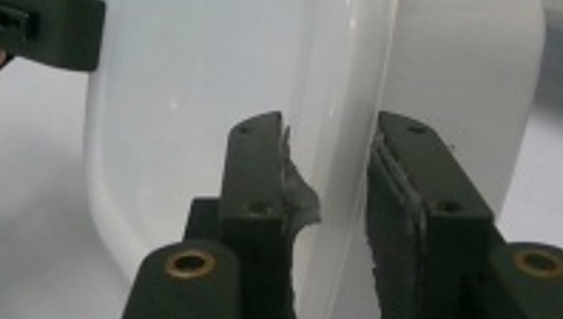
### What's the distance between the container near column 243, row 46 and pixel column 410, row 12? Reply in plain English.
39 mm

